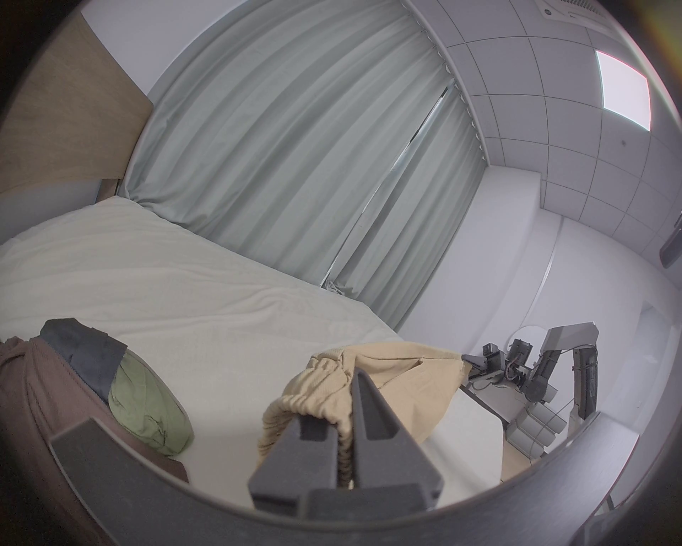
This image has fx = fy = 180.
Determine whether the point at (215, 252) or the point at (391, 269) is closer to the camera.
the point at (215, 252)
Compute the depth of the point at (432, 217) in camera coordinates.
1.74 m
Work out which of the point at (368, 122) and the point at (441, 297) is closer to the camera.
the point at (368, 122)
